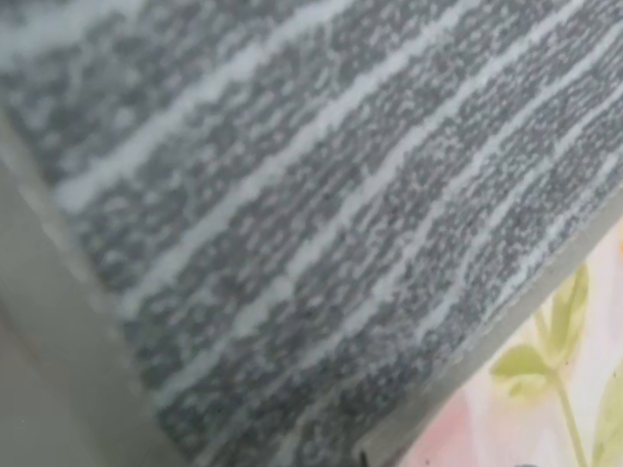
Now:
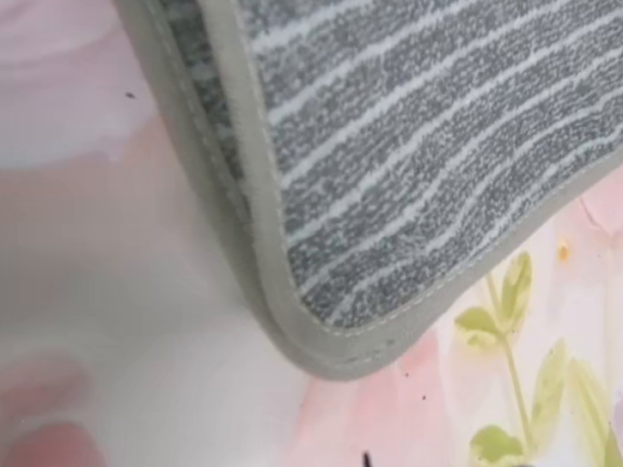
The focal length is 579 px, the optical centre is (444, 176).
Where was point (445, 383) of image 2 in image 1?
[481, 456]
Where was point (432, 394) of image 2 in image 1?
out of view
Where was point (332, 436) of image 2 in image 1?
out of view
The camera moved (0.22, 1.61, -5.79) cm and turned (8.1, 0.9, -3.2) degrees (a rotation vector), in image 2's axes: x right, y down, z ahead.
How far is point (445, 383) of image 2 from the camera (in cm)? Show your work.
Match in image 1: (481, 456)
Lens distortion: small, but non-square pixels can throw off triangulation
Depth ≈ 17.5 cm
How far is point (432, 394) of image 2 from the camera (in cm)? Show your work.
Match in image 1: out of view, so can't triangulate
Depth ≈ 17.2 cm
